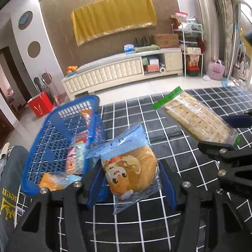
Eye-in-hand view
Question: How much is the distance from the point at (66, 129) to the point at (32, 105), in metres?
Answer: I get 1.781 metres.

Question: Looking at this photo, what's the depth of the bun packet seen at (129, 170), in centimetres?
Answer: The camera is 8.7 centimetres from the bun packet seen at (129, 170).

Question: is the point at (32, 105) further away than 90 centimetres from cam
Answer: yep

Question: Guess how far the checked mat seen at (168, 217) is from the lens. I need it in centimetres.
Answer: That's 16.7 centimetres.

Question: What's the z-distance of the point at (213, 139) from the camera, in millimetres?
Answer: It's about 112 millimetres away.

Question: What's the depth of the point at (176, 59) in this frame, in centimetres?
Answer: 133.2 centimetres, roughly.

